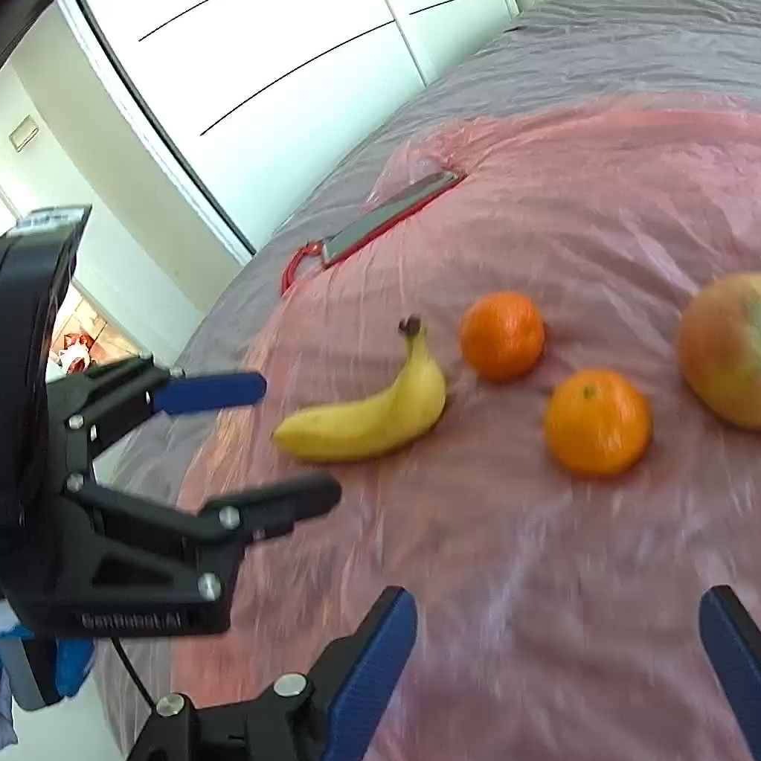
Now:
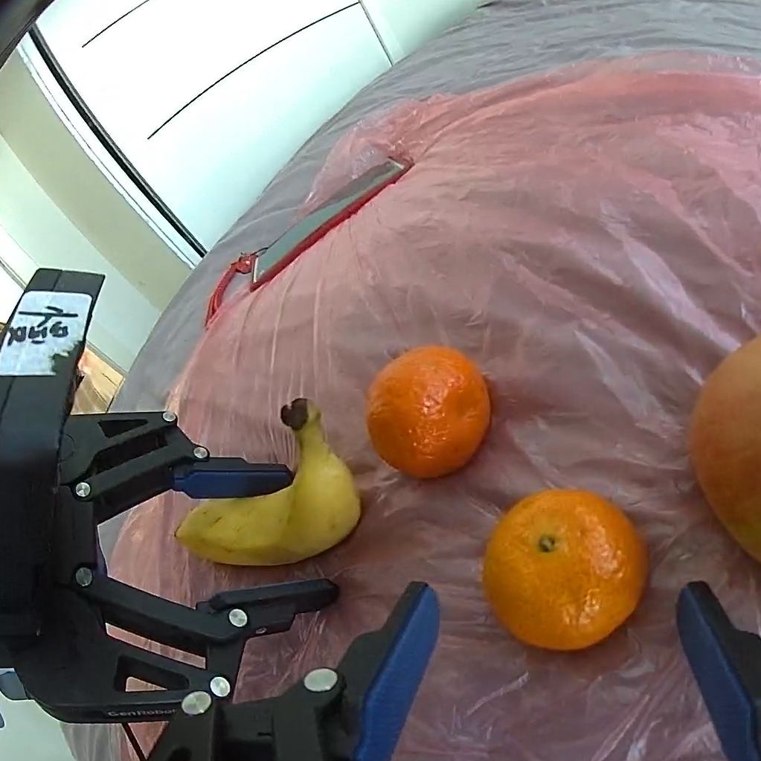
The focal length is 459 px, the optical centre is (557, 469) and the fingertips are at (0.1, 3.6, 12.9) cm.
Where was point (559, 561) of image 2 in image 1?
[595, 403]
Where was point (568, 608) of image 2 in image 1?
[601, 432]
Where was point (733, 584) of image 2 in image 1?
[708, 436]
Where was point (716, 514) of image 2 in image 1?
[694, 390]
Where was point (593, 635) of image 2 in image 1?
[617, 458]
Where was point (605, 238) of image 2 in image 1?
[623, 231]
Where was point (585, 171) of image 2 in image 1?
[608, 185]
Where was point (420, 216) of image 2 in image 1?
[484, 213]
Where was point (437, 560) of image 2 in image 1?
[504, 434]
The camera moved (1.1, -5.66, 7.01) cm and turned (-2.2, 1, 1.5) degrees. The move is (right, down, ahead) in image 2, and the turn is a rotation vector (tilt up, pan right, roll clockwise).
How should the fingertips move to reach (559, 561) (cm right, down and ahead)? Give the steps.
Match in image 1: (595, 403)
Lens distortion: small
With the camera's turn undone = (595, 403) rotated by (2.2, -1, -1.5) degrees = (585, 384)
Shift in y = 384 - 561 = -177 px
Pixels from centre = 384 - 469 = -85 px
Depth = (focal length * move down - pixels from centre * move ahead) / shift = (459 * (-5.66) - (-85) * 7.01) / (-177) = (-2597.94 - (-595.85)) / (-177) = -2002.09 / (-177) = 11.3 cm
Right of the camera = (x - centre x) * depth / focal length = (559 - 557) * 11.3 / 459 = 0.0 cm
Down from the camera = (y - centre y) * depth / focal length = (561 - 469) * 11.3 / 459 = 2.3 cm
Offset = (right, down, depth) - fingertips = (0.0, 2.3, 11.3) - (0.1, 3.6, 12.9) = (-0.1, -1.3, -1.6) cm
Would closing now pinch that exact spot? maybe
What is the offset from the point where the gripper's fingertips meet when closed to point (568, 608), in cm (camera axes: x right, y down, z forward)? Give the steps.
Match in image 1: (601, 432)
Lens distortion: small
With the camera's turn undone = (601, 432) rotated by (2.2, -1, -1.5) degrees = (592, 413)
Shift in y = 413 - 608 = -195 px
Pixels from centre = 413 - 469 = -56 px
Depth = (focal length * move down - pixels from centre * move ahead) / shift = (459 * (-5.66) - (-56) * 7.01) / (-195) = (-2597.94 - (-392.56)) / (-195) = -2205.38 / (-195) = 11.3 cm
Right of the camera = (x - centre x) * depth / focal length = (568 - 557) * 11.3 / 459 = 0.3 cm
Down from the camera = (y - centre y) * depth / focal length = (608 - 469) * 11.3 / 459 = 3.4 cm
Offset = (right, down, depth) - fingertips = (0.3, 3.4, 11.3) - (0.1, 3.6, 12.9) = (0.2, -0.2, -1.6) cm
Would closing now pinch that exact spot? yes
